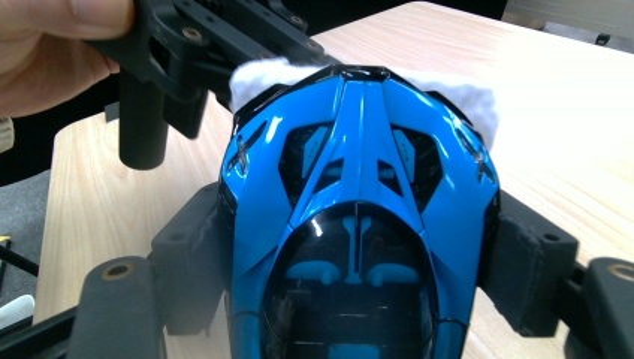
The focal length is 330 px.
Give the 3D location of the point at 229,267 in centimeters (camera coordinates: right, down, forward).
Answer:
(-2.1, 2.2, 8.0)

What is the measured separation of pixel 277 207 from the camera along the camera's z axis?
70 millimetres

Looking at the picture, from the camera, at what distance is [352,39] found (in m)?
0.486

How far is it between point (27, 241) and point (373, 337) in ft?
5.287

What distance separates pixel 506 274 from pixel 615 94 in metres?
0.349

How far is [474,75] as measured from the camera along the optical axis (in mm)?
367

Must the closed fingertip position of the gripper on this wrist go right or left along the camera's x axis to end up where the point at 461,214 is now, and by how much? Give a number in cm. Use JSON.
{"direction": "right", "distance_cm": 2.3}

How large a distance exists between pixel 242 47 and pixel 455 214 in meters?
0.077

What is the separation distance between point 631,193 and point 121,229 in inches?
15.25

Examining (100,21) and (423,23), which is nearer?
(100,21)

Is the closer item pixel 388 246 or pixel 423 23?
pixel 388 246

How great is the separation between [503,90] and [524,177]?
0.430ft

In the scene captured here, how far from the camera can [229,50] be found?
9.9cm

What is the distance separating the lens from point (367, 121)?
0.226 ft

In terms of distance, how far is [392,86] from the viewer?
7.0 cm

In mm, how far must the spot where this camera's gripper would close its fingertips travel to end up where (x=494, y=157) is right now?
211

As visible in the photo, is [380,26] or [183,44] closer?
[183,44]

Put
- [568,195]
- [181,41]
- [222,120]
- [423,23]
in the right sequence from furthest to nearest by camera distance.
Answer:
[423,23]
[222,120]
[568,195]
[181,41]

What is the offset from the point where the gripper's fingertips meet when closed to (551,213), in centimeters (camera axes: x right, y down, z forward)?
(15.4, 1.7, 11.1)

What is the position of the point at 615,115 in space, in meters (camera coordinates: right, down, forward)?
(0.264, -0.056, 0.285)

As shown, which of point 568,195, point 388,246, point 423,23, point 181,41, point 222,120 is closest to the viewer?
point 388,246

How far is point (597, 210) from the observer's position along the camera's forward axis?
0.723 ft

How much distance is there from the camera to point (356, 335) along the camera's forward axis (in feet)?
0.241

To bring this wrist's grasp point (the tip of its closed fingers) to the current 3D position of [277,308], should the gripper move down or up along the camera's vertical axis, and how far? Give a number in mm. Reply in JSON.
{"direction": "down", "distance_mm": 23}

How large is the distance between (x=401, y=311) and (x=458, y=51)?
42.2cm

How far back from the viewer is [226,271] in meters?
0.079

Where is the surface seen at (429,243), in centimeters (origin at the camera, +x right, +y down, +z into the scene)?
(2.5, 1.4, 7.1)
